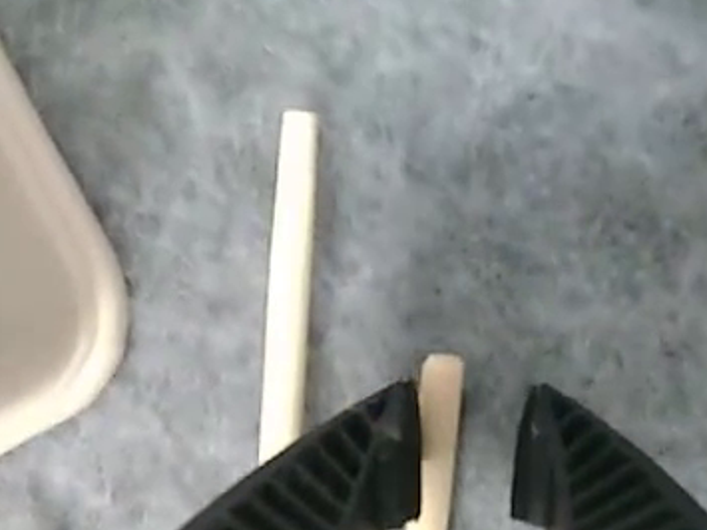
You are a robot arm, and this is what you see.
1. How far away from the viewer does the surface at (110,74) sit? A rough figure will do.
approximately 13 cm
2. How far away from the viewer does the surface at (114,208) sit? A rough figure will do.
approximately 14 cm
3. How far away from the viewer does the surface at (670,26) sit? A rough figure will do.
approximately 11 cm
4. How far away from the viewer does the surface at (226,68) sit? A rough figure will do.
approximately 13 cm
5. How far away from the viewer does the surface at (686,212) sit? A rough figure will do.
approximately 11 cm
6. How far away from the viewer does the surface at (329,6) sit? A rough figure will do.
approximately 12 cm
